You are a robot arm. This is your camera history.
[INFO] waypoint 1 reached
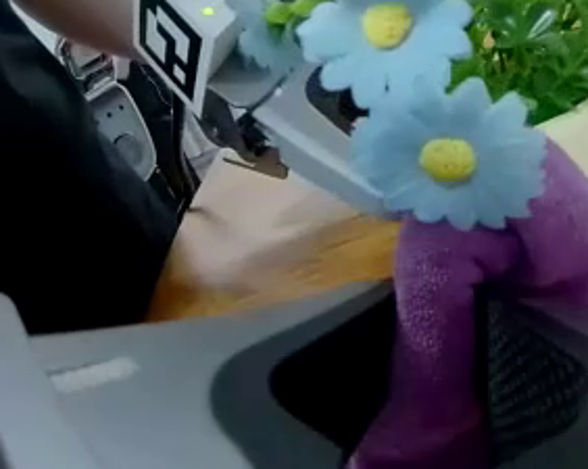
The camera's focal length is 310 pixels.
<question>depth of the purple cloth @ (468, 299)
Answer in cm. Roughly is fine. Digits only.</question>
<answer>9</answer>
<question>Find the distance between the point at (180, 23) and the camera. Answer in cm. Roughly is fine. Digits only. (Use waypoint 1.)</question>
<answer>13</answer>
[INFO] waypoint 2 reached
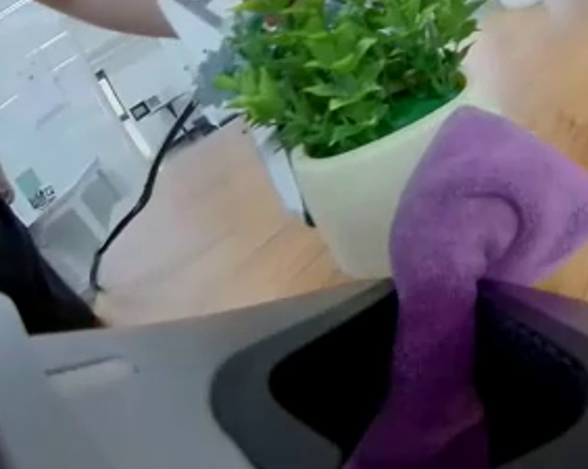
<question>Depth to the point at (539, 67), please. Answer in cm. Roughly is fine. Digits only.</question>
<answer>22</answer>
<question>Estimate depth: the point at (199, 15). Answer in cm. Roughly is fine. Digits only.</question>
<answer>18</answer>
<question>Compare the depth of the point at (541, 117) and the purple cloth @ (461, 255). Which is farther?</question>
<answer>point at (541, 117)</answer>
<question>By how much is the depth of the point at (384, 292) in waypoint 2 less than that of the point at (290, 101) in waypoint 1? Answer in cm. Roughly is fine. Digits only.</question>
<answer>5</answer>
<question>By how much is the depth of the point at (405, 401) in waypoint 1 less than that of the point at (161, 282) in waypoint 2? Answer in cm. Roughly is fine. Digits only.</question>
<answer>22</answer>
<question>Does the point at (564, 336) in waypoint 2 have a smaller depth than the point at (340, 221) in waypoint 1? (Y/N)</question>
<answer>Y</answer>
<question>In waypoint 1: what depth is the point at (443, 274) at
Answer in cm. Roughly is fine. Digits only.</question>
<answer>9</answer>
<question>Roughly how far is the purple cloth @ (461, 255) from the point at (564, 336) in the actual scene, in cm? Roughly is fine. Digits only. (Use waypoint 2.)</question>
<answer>4</answer>
